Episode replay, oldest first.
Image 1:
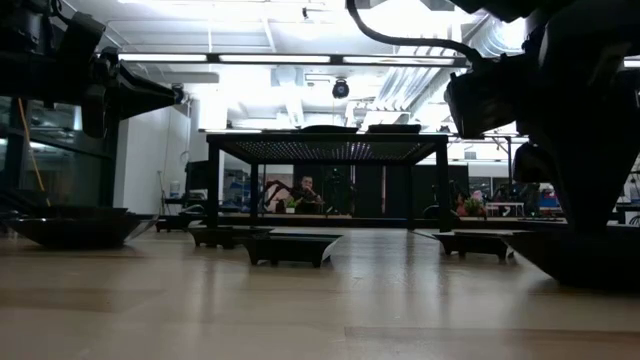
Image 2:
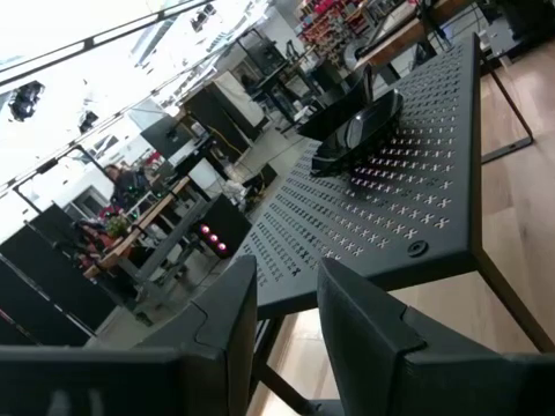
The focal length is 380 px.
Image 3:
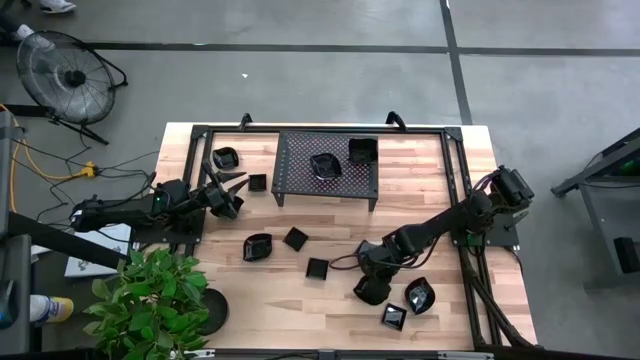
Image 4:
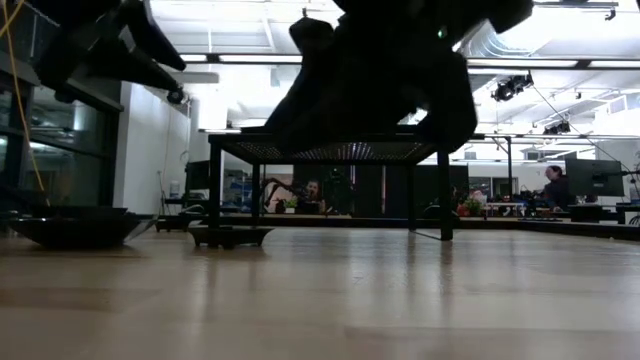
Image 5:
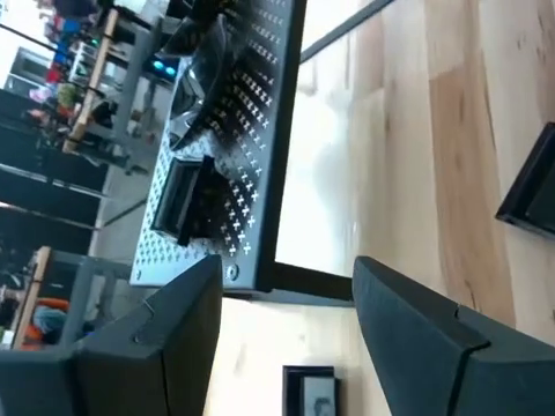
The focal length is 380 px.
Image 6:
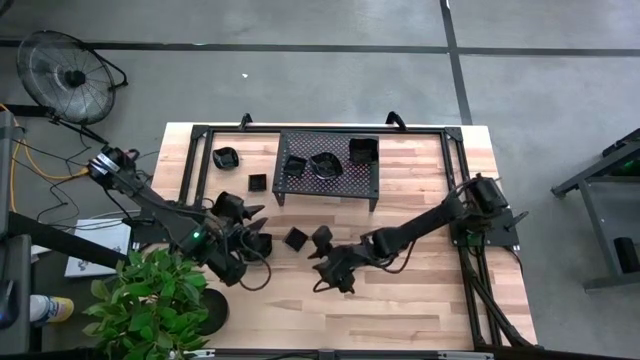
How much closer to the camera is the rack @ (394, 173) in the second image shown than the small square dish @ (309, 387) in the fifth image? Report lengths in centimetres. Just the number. 6.4
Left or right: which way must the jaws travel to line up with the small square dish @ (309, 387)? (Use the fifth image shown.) right
